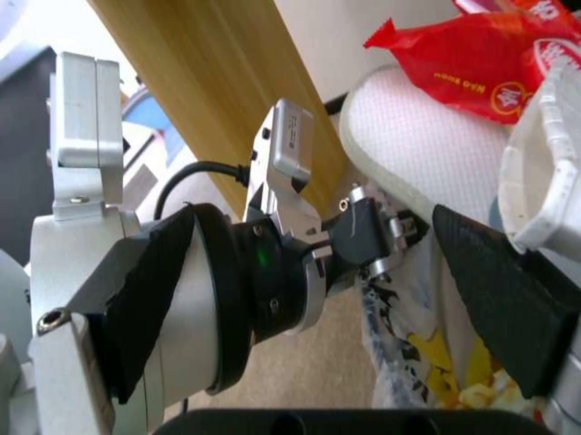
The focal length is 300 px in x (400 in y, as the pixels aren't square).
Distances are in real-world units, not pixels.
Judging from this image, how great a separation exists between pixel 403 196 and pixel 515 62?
8.5 cm

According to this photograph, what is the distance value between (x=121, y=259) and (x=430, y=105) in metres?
0.205

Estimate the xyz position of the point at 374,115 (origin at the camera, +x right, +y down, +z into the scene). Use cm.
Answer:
(6.2, -5.7, 22.0)

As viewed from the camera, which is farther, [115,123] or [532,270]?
[115,123]

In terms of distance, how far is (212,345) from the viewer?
0.123 m

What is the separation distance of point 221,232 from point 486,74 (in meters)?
0.174

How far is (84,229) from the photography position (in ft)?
0.393

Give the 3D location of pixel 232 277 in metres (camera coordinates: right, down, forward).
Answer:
(-0.025, 0.019, 0.125)

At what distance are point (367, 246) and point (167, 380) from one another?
106 mm

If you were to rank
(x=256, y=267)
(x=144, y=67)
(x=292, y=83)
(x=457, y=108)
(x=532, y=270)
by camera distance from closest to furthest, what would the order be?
(x=532, y=270) → (x=256, y=267) → (x=457, y=108) → (x=144, y=67) → (x=292, y=83)

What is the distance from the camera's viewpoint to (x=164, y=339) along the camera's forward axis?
0.114 m

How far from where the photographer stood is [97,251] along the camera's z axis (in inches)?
4.62

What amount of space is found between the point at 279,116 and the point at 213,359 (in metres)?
0.107

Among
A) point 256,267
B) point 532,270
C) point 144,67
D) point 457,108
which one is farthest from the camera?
point 144,67

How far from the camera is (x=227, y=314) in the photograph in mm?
122

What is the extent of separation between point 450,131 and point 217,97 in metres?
0.579

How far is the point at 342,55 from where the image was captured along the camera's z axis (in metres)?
1.113

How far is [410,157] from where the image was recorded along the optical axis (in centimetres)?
20.3

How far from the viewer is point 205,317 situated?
12.0cm

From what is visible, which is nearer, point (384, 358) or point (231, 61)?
point (384, 358)

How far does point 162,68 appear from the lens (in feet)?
1.944

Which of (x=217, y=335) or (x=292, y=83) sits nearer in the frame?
(x=217, y=335)

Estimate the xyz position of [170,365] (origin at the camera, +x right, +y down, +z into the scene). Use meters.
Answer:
(-0.049, 0.045, 0.116)
